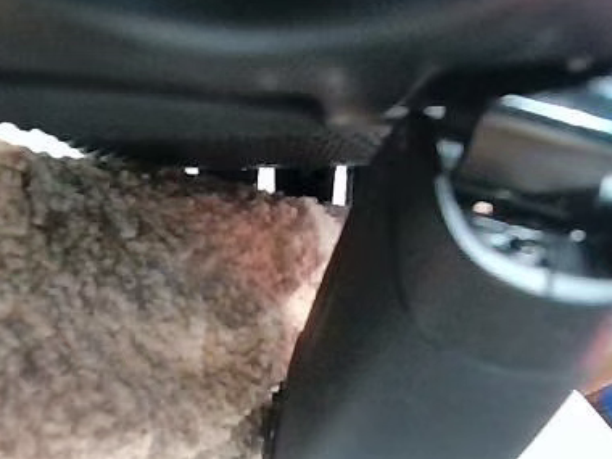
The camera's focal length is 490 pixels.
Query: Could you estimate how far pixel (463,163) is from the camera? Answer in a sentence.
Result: I'd estimate 60 mm.
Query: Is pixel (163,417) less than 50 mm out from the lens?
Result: nope
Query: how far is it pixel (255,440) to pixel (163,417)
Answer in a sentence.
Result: The distance is about 18 mm.
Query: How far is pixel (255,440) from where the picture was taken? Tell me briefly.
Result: Maybe 82 mm.
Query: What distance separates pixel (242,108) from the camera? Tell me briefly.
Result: Approximately 63 mm.
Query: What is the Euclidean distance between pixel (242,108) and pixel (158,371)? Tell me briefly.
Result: Roughly 43 mm in a straight line.
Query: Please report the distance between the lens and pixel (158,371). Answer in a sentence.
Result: Pixel (158,371) sits about 76 mm away.
